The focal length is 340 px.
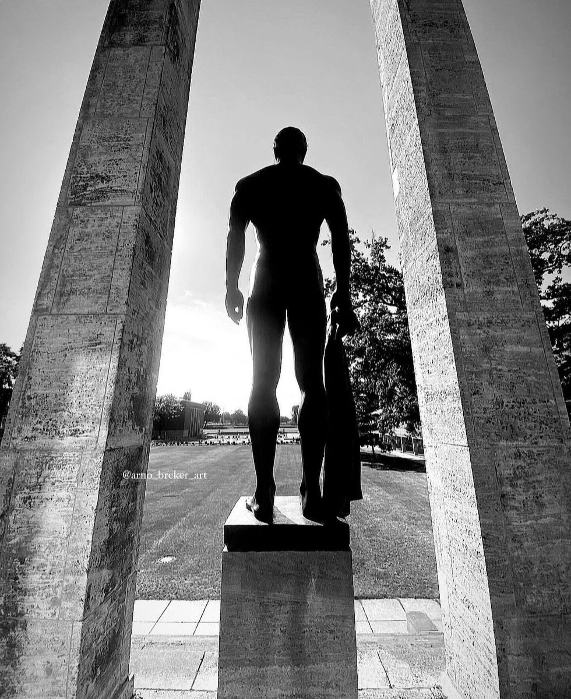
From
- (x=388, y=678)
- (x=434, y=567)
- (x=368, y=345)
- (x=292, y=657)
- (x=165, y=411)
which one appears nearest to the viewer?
(x=292, y=657)

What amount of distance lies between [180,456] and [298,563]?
33048 millimetres

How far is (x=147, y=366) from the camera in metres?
3.04

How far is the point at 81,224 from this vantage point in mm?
2961

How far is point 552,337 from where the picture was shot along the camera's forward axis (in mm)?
16719

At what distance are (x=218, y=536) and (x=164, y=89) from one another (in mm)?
9131

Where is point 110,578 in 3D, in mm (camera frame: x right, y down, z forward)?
(-1279, 1675, 2463)

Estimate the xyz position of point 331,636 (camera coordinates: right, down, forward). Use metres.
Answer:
(0.30, 1.83, 2.15)

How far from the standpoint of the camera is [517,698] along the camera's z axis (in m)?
2.22

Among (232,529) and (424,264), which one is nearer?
(232,529)

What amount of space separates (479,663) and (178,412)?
73.0 m

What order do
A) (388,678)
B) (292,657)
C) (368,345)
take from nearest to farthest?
(292,657) < (388,678) < (368,345)

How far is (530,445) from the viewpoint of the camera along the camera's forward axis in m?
2.62

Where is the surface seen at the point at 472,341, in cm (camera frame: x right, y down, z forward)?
(158, -7, 285)

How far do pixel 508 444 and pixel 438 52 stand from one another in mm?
4285

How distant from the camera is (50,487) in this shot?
2354 millimetres

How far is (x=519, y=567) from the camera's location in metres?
2.40

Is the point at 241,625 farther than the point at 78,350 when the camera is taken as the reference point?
No

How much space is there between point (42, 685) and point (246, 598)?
133cm

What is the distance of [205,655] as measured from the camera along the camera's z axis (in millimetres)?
3531

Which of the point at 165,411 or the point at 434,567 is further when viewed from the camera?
the point at 165,411

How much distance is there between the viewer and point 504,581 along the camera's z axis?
7.79 ft

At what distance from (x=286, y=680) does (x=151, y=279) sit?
3181 mm
